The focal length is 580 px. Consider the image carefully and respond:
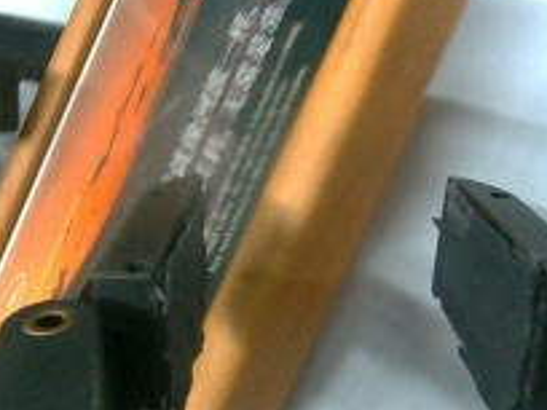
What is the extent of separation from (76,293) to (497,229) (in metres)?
0.11

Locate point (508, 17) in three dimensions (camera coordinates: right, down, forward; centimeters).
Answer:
(6.5, -5.2, 16.0)

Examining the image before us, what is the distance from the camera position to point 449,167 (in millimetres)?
148

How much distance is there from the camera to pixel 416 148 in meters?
0.16

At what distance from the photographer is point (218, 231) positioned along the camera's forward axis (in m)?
0.12

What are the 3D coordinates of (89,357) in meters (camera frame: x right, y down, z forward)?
(-0.020, 0.016, 0.062)

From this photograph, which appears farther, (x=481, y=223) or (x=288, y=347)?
(x=288, y=347)

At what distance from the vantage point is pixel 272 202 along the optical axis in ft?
0.37

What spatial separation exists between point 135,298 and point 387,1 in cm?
7.0

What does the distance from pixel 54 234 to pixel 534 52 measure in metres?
0.14

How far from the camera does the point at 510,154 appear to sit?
0.463 feet

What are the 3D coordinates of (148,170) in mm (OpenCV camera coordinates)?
(-31, -9, 145)

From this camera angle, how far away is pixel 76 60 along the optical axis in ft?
0.58

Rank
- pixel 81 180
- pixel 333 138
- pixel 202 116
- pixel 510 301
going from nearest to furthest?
pixel 510 301 → pixel 333 138 → pixel 202 116 → pixel 81 180

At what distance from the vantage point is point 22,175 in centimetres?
17.8

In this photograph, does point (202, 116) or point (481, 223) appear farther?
point (202, 116)

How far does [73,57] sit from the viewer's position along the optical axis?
0.18m

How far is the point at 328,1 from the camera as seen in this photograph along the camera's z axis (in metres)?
0.12

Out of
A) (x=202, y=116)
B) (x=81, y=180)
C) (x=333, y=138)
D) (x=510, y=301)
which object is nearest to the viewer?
(x=510, y=301)

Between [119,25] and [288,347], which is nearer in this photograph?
[288,347]

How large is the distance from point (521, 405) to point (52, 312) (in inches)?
2.38

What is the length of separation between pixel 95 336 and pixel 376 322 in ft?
0.28

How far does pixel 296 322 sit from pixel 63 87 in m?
0.11
